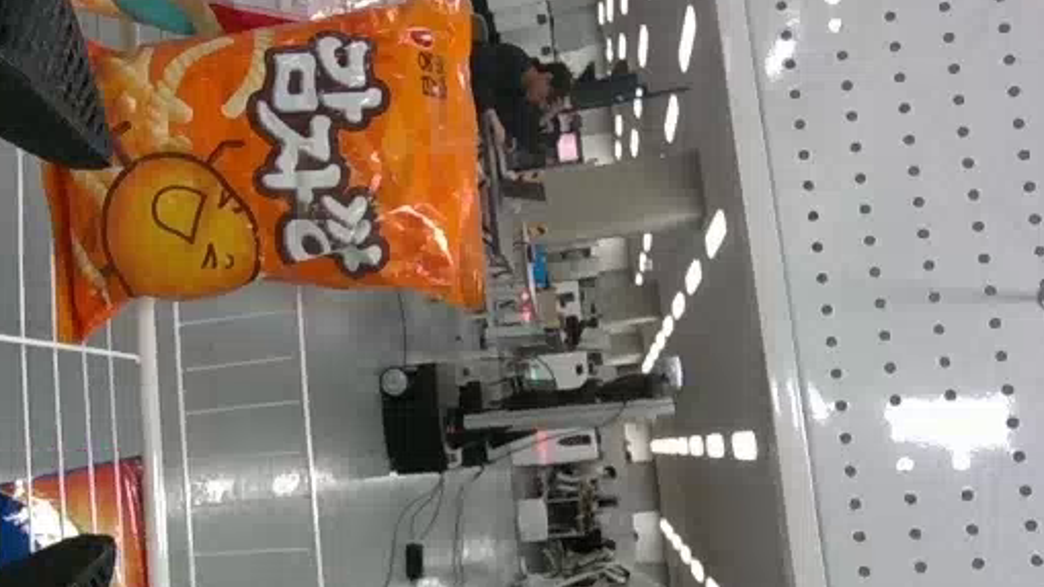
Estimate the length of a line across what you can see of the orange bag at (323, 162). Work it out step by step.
True size ≈ 21.9 cm
Edge pixels: (45, 186), (474, 150)
Size in pixels = √((474 - 45)² + (186 - 150)²) = 431 px
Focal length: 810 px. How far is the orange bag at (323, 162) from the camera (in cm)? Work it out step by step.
Distance = focal length · true size / size in pixels = 810 · 21.9 / 431 = 41.2 cm
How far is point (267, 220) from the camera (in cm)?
40.3
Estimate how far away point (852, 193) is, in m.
0.395
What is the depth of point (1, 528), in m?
0.404
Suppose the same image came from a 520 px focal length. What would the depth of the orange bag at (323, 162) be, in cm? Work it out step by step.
Distance = focal length · true size / size in pixels = 520 · 21.9 / 431 = 26.4 cm
